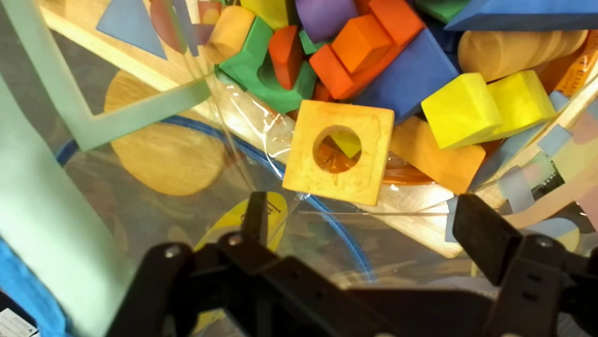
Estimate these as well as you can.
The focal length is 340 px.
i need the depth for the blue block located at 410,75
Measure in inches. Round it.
~9 in
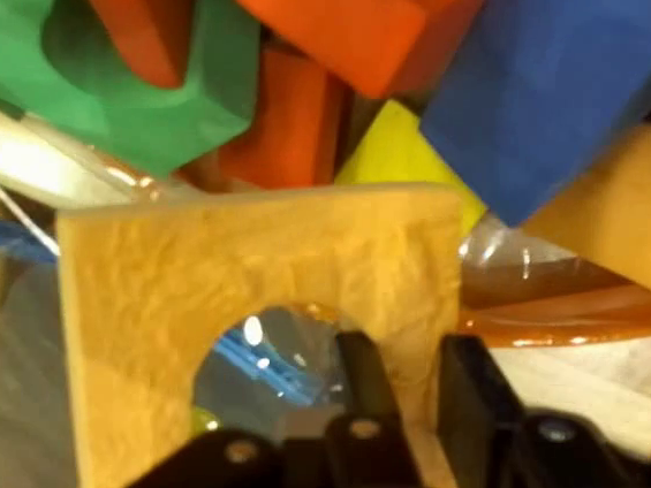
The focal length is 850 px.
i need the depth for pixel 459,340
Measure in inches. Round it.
~6 in
